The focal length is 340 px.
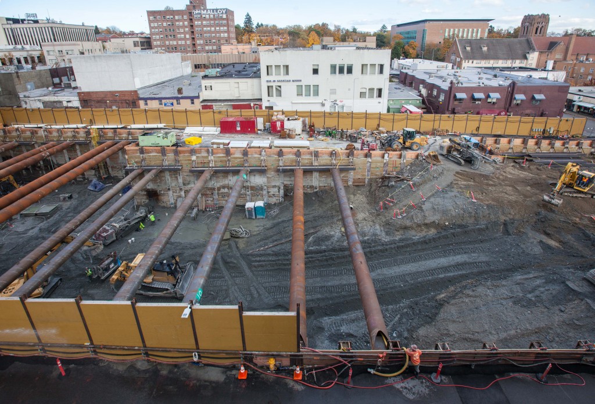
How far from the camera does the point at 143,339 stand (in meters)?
10.9

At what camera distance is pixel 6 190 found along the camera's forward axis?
35500 millimetres

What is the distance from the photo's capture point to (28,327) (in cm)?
1126

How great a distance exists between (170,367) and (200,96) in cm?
4762

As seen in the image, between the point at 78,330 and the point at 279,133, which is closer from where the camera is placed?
the point at 78,330

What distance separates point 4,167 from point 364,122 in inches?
1520

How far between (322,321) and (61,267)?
1884 centimetres

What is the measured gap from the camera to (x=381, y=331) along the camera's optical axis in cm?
1280

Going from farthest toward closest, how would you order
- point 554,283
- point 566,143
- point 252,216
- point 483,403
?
point 566,143 > point 252,216 > point 554,283 > point 483,403

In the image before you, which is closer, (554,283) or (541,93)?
(554,283)

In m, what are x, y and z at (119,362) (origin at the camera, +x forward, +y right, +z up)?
(11.25, -5.84, -5.28)

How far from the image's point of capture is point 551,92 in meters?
47.9

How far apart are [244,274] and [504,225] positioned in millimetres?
19651

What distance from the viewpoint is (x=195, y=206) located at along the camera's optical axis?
32719mm

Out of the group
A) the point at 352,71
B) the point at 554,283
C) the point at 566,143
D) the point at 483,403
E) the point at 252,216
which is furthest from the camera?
the point at 352,71

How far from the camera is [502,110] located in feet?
160

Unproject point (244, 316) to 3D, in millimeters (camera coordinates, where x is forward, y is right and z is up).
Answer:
(10203, -1586, -3415)

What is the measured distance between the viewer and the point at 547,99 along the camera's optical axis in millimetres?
48094

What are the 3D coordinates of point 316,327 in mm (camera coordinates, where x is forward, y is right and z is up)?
(18625, 1029, -6836)

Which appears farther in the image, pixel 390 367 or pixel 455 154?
pixel 455 154

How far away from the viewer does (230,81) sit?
5034 centimetres

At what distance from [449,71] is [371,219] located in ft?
173

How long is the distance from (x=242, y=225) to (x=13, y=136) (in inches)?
1276
